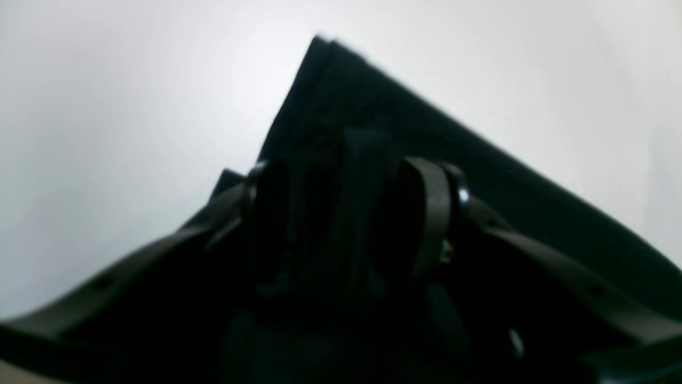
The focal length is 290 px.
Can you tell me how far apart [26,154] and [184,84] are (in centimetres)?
5.7

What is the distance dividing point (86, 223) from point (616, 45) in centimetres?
33.7

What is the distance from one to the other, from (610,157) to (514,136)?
0.090 m

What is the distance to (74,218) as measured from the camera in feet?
0.326

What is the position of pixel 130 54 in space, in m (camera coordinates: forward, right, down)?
(0.109, -0.082, -0.054)

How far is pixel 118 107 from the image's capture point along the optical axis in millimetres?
106

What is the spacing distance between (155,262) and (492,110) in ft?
0.565

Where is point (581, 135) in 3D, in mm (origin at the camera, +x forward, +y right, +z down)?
(189, 155, -39)

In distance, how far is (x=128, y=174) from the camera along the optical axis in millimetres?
106

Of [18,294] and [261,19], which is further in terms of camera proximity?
[261,19]

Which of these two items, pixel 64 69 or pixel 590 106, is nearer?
pixel 64 69

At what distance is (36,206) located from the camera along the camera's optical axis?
96mm

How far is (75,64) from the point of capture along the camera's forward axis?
0.339 ft

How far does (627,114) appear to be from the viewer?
209mm

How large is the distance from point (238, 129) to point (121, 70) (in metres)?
0.047

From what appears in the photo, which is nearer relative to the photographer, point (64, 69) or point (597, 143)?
point (64, 69)

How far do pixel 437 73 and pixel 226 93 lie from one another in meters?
0.106

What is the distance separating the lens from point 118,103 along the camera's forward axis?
4.20 inches

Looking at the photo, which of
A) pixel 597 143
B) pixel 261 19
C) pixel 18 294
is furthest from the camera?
pixel 597 143

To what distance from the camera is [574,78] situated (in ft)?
0.631

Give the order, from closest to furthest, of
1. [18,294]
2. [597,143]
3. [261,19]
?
[18,294] < [261,19] < [597,143]

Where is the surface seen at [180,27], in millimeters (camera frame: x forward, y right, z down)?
(116, -67, -68)

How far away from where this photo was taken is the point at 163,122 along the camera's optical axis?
111 mm
